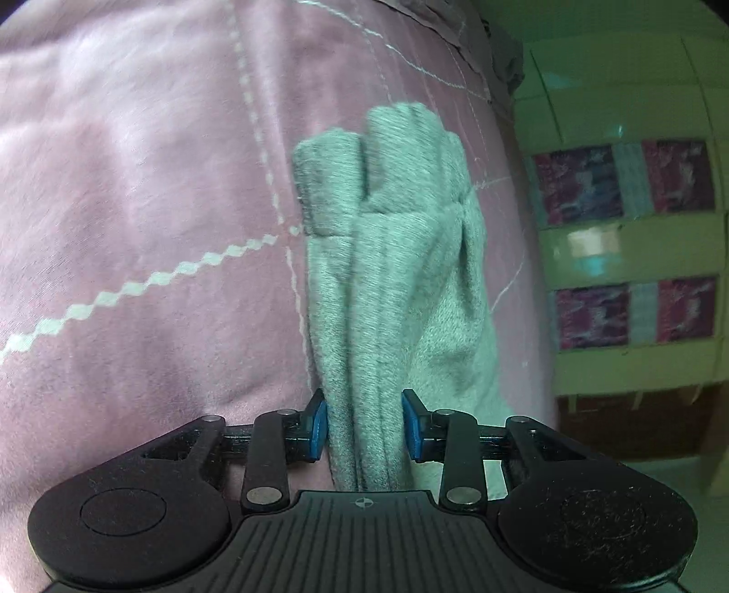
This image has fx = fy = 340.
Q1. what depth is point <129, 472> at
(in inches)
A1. 2.4

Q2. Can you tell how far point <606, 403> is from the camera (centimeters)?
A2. 228.8

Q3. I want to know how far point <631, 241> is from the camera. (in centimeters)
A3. 136.6

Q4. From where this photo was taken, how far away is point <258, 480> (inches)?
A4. 2.8

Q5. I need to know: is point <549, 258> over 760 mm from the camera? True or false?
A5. true

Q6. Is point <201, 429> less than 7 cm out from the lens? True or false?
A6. false

